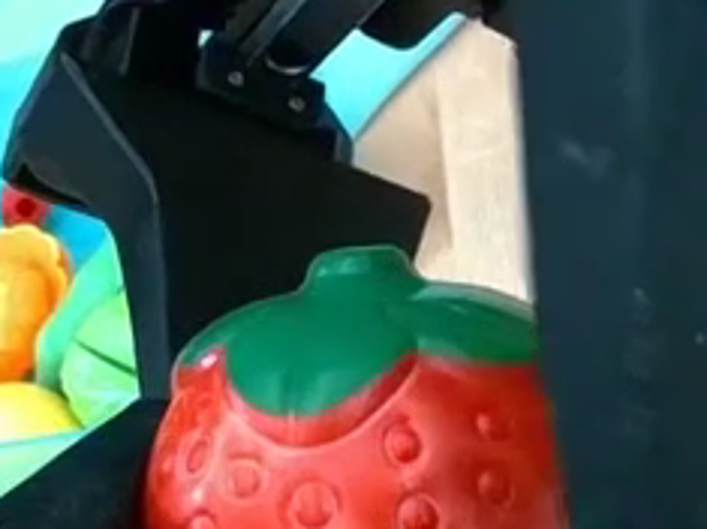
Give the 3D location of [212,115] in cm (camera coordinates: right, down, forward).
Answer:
(-1.9, -2.0, 13.2)

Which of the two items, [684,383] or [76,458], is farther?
[76,458]

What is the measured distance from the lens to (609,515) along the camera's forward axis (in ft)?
0.202

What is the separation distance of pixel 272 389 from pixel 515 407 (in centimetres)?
1.8

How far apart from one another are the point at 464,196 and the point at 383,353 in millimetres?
291

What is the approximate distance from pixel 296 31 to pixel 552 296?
3.29 inches

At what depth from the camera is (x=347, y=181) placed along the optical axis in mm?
138

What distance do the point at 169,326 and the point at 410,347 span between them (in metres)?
0.052

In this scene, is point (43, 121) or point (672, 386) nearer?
point (672, 386)

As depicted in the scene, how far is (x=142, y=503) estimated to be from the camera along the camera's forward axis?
82 mm

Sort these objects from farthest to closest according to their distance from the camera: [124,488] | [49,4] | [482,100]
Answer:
[49,4] > [482,100] > [124,488]

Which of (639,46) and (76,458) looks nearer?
(639,46)

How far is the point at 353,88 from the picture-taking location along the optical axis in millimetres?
410

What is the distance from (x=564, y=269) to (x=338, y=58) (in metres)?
0.375

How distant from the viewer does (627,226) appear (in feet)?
0.186

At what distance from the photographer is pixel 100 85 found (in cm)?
13.1

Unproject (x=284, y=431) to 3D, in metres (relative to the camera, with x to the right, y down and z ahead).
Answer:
(-0.005, 0.012, 0.070)

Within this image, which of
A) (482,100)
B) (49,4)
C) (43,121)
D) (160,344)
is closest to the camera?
(160,344)

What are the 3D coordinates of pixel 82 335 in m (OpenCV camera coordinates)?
(-0.087, 0.023, 0.308)

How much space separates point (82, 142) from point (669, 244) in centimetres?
9.9

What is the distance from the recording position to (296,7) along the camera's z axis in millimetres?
132

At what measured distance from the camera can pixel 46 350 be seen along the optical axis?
33.0 centimetres

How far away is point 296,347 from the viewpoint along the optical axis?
7.5 centimetres
